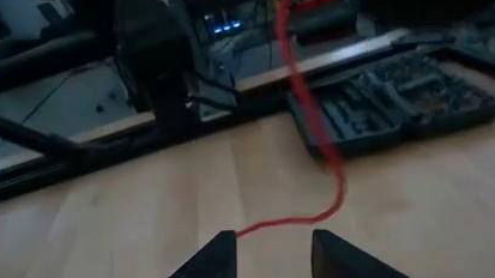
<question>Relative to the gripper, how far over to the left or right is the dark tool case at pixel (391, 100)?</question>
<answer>right by 15 centimetres</answer>
